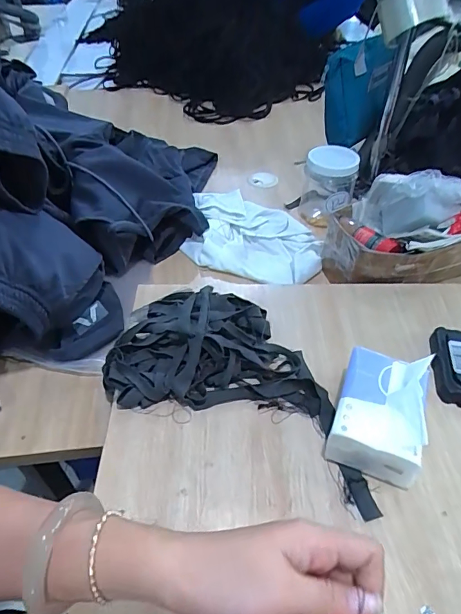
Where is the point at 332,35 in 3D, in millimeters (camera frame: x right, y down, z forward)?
(410, -1089, 1728)

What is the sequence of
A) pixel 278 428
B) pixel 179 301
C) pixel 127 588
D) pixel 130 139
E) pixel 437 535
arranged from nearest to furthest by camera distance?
pixel 127 588 → pixel 437 535 → pixel 278 428 → pixel 179 301 → pixel 130 139

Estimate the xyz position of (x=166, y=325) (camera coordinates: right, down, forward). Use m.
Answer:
(-0.077, 0.022, 0.520)

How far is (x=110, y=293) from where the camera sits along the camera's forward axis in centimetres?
65.5

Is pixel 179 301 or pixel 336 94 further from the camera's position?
pixel 336 94

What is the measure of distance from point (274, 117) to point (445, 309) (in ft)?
2.70

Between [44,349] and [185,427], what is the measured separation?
0.24m

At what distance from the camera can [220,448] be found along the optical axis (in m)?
0.46

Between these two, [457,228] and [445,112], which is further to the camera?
[445,112]

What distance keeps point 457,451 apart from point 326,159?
1.735 feet

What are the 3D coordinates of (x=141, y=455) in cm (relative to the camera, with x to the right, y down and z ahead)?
(-9.5, 15.8, 45.7)

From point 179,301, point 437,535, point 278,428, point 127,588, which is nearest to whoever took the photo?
point 127,588

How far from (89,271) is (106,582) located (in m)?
0.42

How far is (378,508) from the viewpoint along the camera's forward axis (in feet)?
1.37

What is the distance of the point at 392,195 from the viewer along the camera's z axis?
65.8 cm

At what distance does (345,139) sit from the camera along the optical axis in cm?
86.9

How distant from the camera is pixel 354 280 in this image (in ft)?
2.17

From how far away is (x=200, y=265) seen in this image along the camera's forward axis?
2.422ft

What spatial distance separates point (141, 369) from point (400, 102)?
697mm

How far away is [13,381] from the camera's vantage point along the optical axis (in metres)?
0.57

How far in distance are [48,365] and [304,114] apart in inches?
39.24

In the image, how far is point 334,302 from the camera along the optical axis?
2.011 ft

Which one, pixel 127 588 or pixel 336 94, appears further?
pixel 336 94
